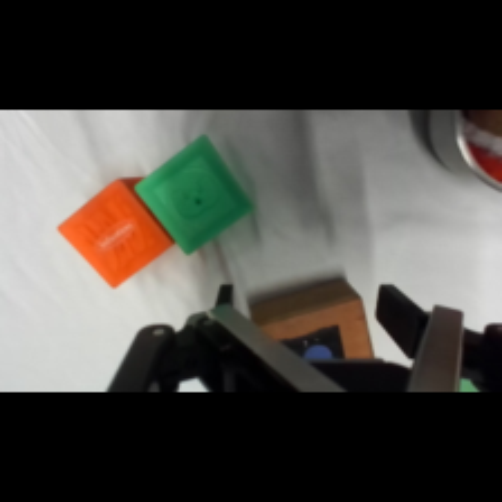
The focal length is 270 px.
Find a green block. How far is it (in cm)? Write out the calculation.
Position in the image: (193, 193)
Opposite edges: (170, 162), (220, 230)
Size in pixels = √((220 − 170)² + (230 − 162)²) = 84 px
Real size ≈ 5.0 cm
Distance = focal length × real size ÷ size in pixels = 270 × 5.0 ÷ 84 = 16.1 cm
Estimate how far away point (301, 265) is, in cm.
23.4
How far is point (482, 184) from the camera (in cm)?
21.6
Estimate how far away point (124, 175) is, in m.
0.215
